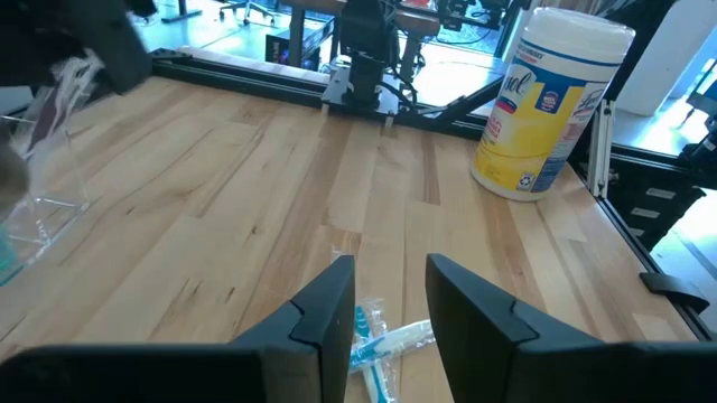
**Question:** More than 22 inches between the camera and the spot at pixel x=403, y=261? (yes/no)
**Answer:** No.

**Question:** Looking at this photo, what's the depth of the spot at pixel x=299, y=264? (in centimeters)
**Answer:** 32.0 centimeters.

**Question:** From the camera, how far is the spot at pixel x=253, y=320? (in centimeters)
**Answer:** 26.7 centimeters.

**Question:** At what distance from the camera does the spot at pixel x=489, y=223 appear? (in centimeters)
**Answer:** 41.6 centimeters.

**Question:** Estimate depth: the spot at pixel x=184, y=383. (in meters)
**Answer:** 0.035 meters.

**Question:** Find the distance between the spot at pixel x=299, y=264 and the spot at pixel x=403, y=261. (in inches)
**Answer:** 3.8 inches.

